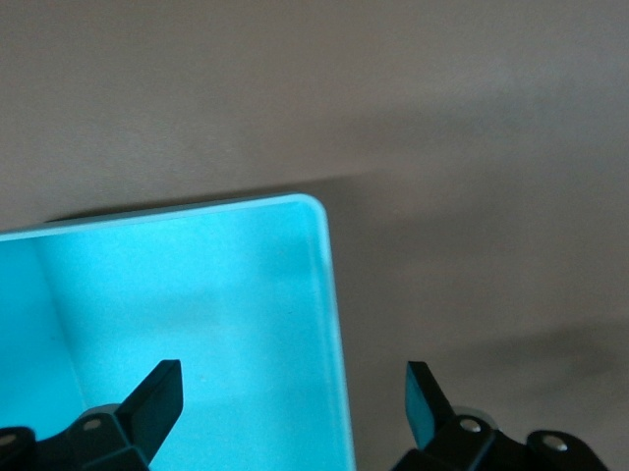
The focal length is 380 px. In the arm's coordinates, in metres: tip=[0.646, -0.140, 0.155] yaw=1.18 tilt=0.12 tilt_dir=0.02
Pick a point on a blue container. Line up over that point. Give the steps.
Blue container: at (221, 288)
Where the gripper would land: (295, 277)
Error right in the picture ~ -0.062 m
Error up in the picture ~ -0.008 m
Picture right, in the arm's axes = (cos(yaw), sin(yaw)) = (cos(1.18), sin(1.18)) = (0.381, 0.925)
Picture up, in the arm's axes = (-sin(yaw), cos(yaw)) = (-0.925, 0.381)
Move = error right * picture right + error up * picture up = -0.062 * (0.381, 0.925) + (-0.008) * (-0.925, 0.381) = (-0.016, -0.060) m
New position = tip + move = (0.646, -0.140) + (-0.016, -0.060) = (0.630, -0.200) m
Distance to move = sqrt((-0.016)**2 + (-0.060)**2) = 0.062 m
Lined up before the move (within 0.02 m)? 0.062 >= 0.02, so no
